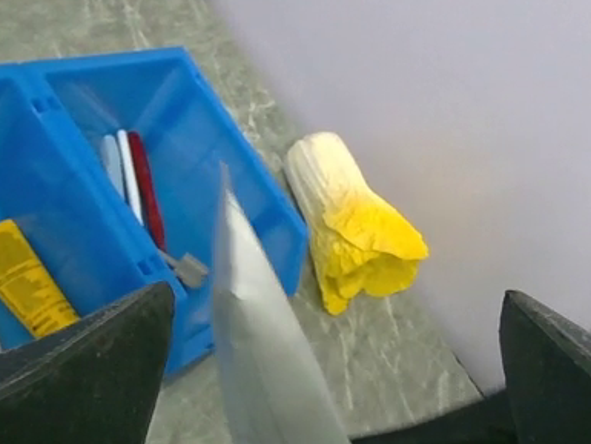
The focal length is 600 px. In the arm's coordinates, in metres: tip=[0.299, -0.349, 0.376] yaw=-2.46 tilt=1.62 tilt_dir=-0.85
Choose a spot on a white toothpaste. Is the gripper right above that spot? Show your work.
White toothpaste: pixel (290, 440)
Spot straight below the gripper: (265, 352)
Gap right in the image ≈ 0.026 m
Gap up in the image ≈ -0.011 m
Image right, in the arm's axes = (cos(yaw), sin(yaw)) = (cos(-2.46), sin(-2.46)) = (-0.777, -0.630)
Image up, in the arm's axes = (-sin(yaw), cos(yaw)) = (0.630, -0.777)
Move = gap right · image right + gap up · image up = 0.026 · (-0.777, -0.630) + (-0.011) · (0.630, -0.777) = (-0.027, -0.008) m
Target = tip + move = (0.299, -0.349) + (-0.027, -0.008) = (0.272, -0.357) m
Length of the move = √((-0.027)² + (-0.008)²) = 0.028 m
Lined up (within 0.02 m)? 0.028 ≥ 0.02, so no
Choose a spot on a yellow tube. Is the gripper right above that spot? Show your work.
Yellow tube: pixel (3, 260)
Spot straight below the gripper: (265, 352)
Gap right in the image ≈ -0.062 m
Gap up in the image ≈ 0.190 m
Image right, in the arm's axes = (cos(yaw), sin(yaw)) = (cos(-2.46), sin(-2.46)) = (-0.777, -0.630)
Image up, in the arm's axes = (-sin(yaw), cos(yaw)) = (0.630, -0.777)
Move = gap right · image right + gap up · image up = -0.062 · (-0.777, -0.630) + 0.190 · (0.630, -0.777) = (0.168, -0.109) m
Target = tip + move = (0.299, -0.349) + (0.168, -0.109) = (0.467, -0.458) m
Length of the move = √(0.168² + (-0.109)²) = 0.200 m
Lined up (within 0.02 m)? 0.200 ≥ 0.02, so no
